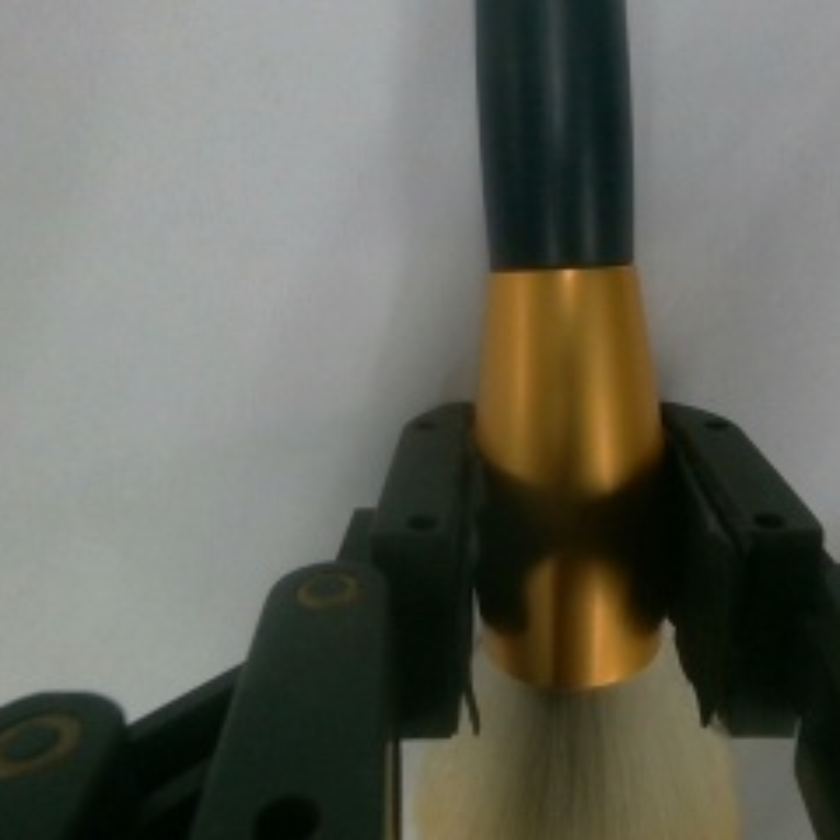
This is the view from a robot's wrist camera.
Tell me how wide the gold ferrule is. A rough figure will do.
2cm
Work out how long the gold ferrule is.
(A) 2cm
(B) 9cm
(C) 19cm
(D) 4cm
D
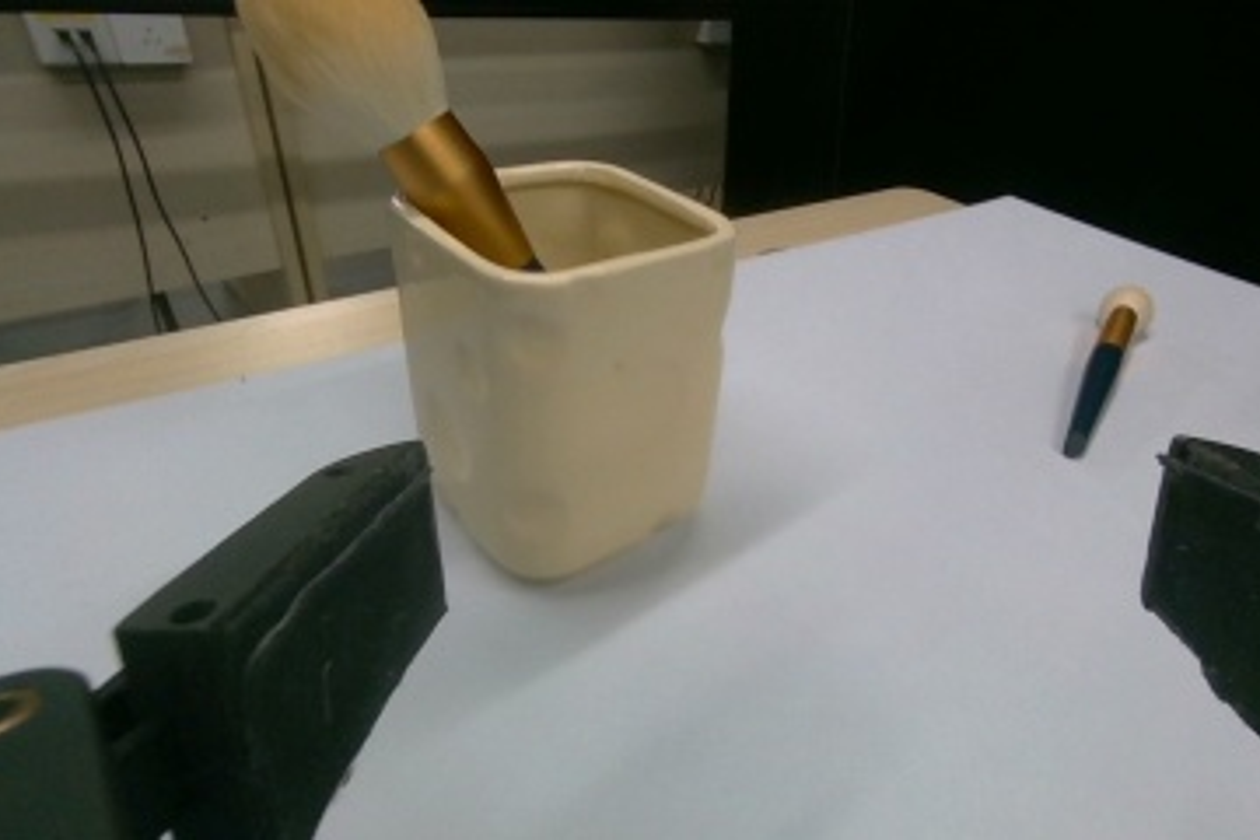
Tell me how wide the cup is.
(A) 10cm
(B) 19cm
A
